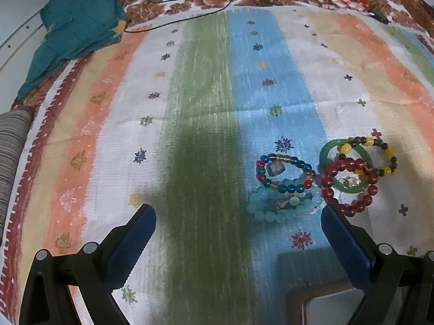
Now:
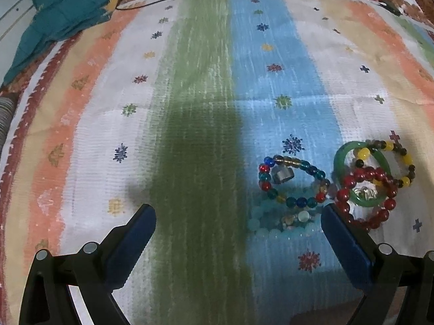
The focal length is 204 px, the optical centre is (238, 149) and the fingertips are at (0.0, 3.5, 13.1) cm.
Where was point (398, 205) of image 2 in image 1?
[380, 191]
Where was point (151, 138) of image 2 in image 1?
[166, 143]
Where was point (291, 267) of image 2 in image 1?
[285, 245]
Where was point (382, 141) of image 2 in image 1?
[362, 137]
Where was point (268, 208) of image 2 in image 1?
[264, 194]
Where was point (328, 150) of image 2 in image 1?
[314, 148]
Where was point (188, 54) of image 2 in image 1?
[194, 74]
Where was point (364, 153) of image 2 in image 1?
[346, 148]
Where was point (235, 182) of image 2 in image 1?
[236, 175]
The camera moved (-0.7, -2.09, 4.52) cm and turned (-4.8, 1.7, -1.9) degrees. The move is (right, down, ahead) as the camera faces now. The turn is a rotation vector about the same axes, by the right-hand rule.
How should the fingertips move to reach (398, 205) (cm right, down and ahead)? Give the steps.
In image 1: (380, 191)
Lens distortion: too large to triangulate
Estimated depth: about 16.8 cm
Right of the camera: about 17.7 cm
Down from the camera: about 6.2 cm
From the fingertips = (right, down, depth) - fingertips = (17.7, 6.2, 16.8) - (0.0, 3.5, 13.1) = (17.7, 2.7, 3.7) cm
Between the fingers? no
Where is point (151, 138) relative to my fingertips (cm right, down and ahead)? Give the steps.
In image 1: (166, 143)
Lens distortion: small
With the camera's turn undone = (166, 143) rotated by (4.8, -1.7, 1.9) degrees = (159, 123)
Parallax in y = 123 - 138 = -15 px
Pixels from centre = 123 - 149 = -26 px
Depth = (focal length * move down - pixels from centre * move ahead) / parallax = (204 * (-2.09) - (-26) * 4.52) / (-15) = (-426.36 - (-117.52)) / (-15) = -308.84 / (-15) = 20.6 cm
Right of the camera: about -9.4 cm
Down from the camera: about -1.2 cm
From the fingertips = (right, down, depth) - fingertips = (-9.4, -1.2, 20.6) - (0.0, 3.5, 13.1) = (-9.4, -4.7, 7.5) cm
Between the fingers? no
